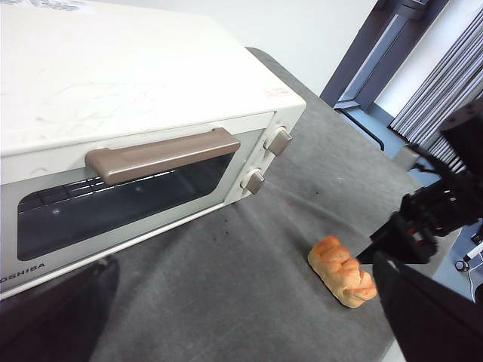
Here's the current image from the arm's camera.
fingertip-to-bread distance - 391 millimeters
